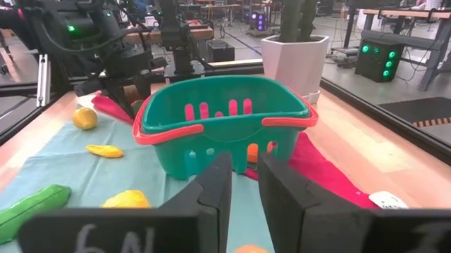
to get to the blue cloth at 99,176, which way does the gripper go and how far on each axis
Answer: 19.8 cm left, 13.7 cm down and 18.8 cm forward in the hand's frame.
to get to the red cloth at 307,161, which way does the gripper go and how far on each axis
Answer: 11.3 cm right, 11.9 cm down and 20.2 cm forward in the hand's frame.
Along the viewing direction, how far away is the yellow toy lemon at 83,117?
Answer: Around 44.7 cm.
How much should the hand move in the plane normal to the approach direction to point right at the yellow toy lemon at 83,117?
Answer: The sideways and vertical offset from the gripper's axis to the yellow toy lemon at 83,117 is 29.4 cm left and 9.1 cm down.
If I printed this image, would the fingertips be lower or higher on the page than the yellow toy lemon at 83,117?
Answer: In the image, the fingertips appear lower than the yellow toy lemon at 83,117.
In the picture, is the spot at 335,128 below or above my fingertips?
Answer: In the picture, the spot at 335,128 is above the fingertips.
